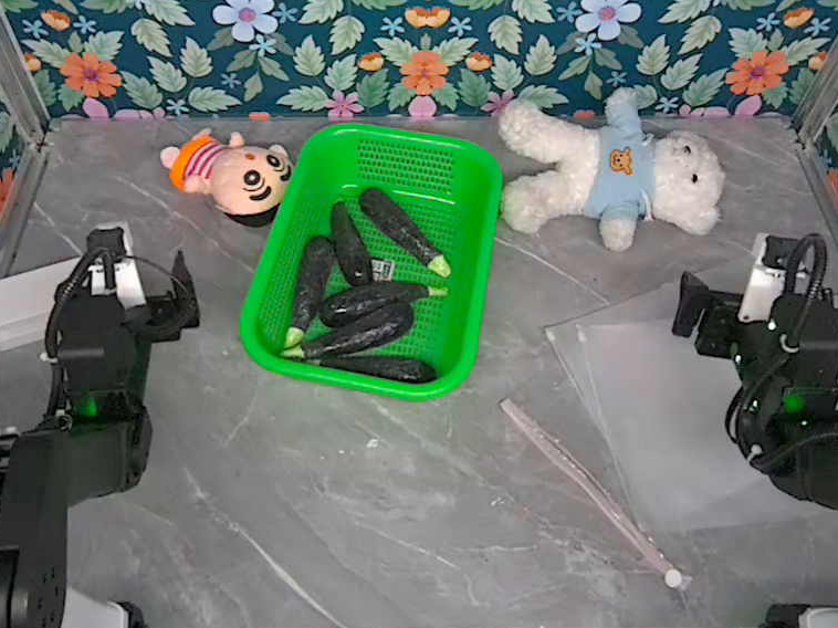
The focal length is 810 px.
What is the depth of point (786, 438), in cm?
67.2
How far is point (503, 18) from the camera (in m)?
1.13
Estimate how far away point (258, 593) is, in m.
0.82
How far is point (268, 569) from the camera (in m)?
0.83
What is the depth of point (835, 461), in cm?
62.0
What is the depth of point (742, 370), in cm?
78.2
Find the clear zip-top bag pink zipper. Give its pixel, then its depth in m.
(614, 508), 0.861 m
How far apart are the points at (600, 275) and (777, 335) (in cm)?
35.3
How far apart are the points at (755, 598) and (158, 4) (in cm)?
99.2
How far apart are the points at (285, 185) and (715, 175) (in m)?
0.57
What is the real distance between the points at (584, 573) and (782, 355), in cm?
31.4
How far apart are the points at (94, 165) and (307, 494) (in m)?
0.59
